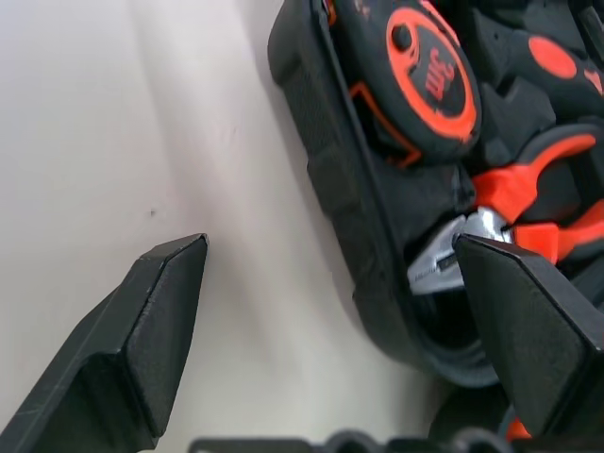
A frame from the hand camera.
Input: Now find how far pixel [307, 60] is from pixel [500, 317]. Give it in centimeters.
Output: 8 centimeters
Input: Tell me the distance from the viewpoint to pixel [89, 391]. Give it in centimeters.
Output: 6 centimeters
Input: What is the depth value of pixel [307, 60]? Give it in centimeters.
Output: 10 centimeters
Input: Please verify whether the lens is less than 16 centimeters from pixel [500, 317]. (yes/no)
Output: yes
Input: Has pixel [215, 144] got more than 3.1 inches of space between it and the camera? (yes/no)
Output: yes
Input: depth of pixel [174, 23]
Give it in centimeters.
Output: 11 centimeters
